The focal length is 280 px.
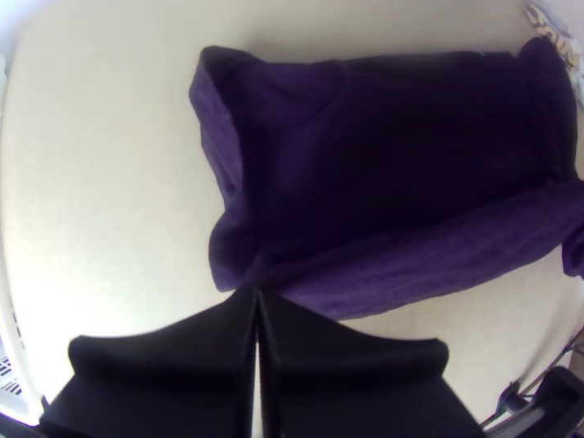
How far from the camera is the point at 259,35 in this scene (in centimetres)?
23.6

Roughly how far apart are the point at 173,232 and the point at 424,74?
292 millimetres

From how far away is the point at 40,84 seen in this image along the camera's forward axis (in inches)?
8.09

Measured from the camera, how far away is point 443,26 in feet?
0.88

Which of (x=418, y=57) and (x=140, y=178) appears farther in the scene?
(x=418, y=57)

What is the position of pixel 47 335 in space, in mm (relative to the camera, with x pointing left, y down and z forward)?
(260, 128, 196)

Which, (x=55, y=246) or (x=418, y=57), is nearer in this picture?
(x=55, y=246)

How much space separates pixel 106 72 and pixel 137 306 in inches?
9.53

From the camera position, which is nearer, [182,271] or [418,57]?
[182,271]

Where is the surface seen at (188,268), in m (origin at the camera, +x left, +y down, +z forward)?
(0.085, 0.041, 0.219)

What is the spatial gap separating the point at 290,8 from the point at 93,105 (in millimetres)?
233

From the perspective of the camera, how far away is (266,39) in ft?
0.78

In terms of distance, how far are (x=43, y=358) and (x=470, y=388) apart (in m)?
0.51

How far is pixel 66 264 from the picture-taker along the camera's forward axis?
204mm

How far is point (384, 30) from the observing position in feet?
0.83

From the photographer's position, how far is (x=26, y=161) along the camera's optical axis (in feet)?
0.66

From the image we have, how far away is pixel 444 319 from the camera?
24.4 cm

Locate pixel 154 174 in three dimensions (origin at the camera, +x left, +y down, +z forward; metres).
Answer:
(0.118, -0.039, 0.219)

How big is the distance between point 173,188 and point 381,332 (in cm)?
22.7

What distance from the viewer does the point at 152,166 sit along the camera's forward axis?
21.9 cm
